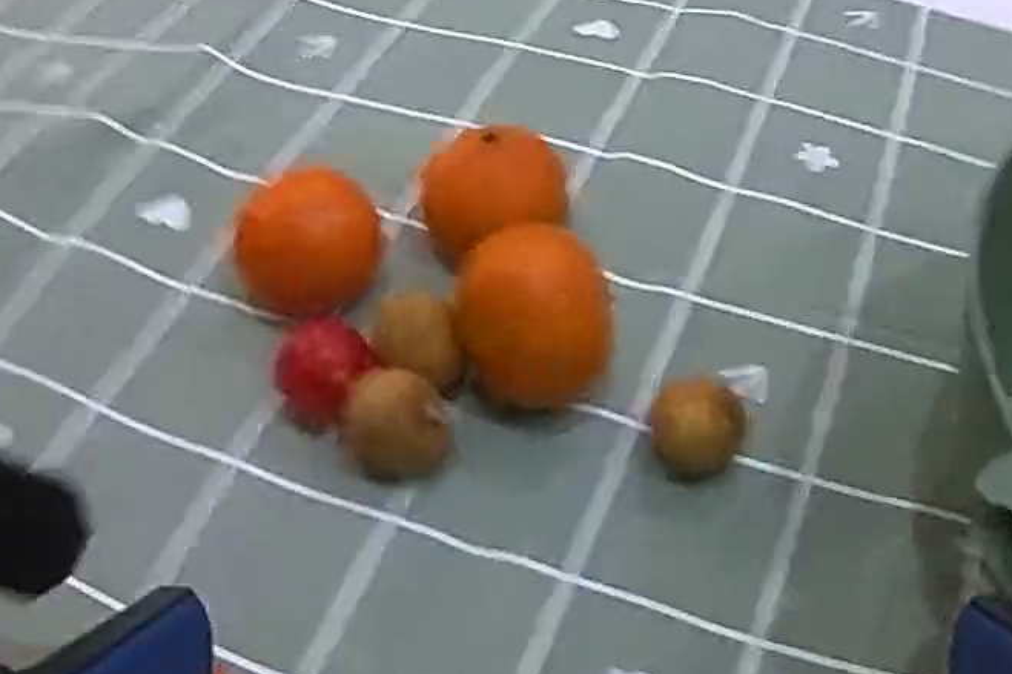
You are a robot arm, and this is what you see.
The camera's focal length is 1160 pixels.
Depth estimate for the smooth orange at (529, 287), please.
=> 28.5cm.
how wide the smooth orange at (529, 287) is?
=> 4.0cm.
